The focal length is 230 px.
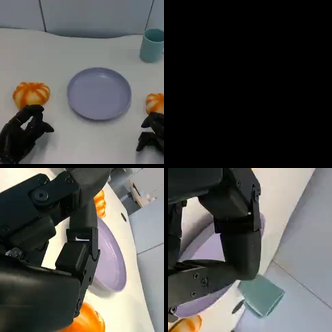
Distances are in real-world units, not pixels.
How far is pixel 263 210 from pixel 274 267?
1.023 feet

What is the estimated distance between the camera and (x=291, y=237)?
25.42 inches

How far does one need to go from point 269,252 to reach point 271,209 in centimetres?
19.6

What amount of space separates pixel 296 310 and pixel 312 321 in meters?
0.054

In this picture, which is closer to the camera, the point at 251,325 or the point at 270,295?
the point at 270,295

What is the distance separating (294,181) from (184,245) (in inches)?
11.45

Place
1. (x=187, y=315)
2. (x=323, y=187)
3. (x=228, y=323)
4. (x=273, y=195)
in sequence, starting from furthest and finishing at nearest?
(x=228, y=323) → (x=323, y=187) → (x=273, y=195) → (x=187, y=315)

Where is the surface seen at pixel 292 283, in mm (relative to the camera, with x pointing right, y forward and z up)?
(121, 689, -97)

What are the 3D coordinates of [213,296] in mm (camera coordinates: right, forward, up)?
(-68, 421, -85)

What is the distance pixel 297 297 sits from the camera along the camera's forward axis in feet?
2.270

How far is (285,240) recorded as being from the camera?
66.0 centimetres

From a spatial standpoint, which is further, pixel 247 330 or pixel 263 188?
pixel 247 330

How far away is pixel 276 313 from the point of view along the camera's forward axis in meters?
0.765

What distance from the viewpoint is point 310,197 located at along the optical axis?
0.578m

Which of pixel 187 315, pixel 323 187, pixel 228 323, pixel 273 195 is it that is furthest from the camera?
pixel 228 323

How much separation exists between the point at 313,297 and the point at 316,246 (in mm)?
151

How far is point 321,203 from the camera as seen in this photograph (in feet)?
1.853

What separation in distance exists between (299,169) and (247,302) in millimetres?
346

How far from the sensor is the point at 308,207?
588mm

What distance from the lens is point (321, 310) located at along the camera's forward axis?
65.3cm

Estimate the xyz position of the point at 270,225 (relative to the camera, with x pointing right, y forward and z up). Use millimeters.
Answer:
(45, 521, 56)

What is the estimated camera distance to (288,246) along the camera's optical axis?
26.03 inches

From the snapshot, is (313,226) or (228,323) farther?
(228,323)
